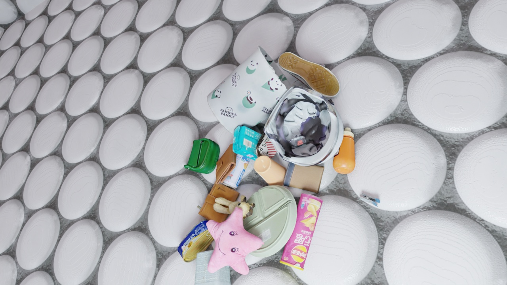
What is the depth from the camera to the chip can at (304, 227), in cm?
106.0
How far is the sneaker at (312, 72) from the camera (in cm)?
126.4
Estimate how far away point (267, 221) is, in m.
1.103
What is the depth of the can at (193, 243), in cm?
120.5
